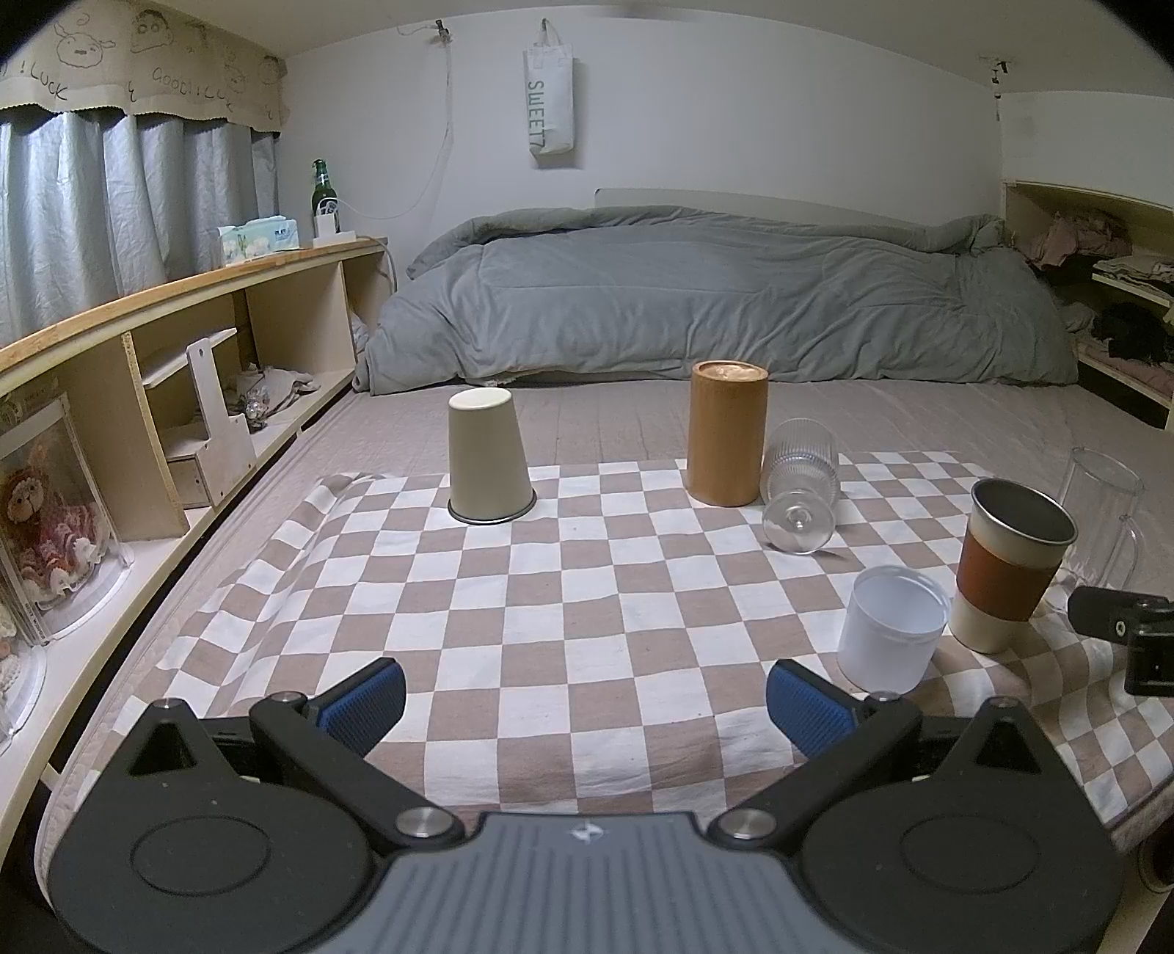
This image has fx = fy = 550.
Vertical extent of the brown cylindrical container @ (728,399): 116 mm.
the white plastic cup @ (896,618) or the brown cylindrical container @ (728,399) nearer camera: The white plastic cup.
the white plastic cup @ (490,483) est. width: 68 mm.
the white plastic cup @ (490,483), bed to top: 101 mm.
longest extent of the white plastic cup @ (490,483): 120 mm.
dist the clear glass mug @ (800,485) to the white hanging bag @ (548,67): 1241 mm.
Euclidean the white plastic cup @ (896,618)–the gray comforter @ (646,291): 937 mm.
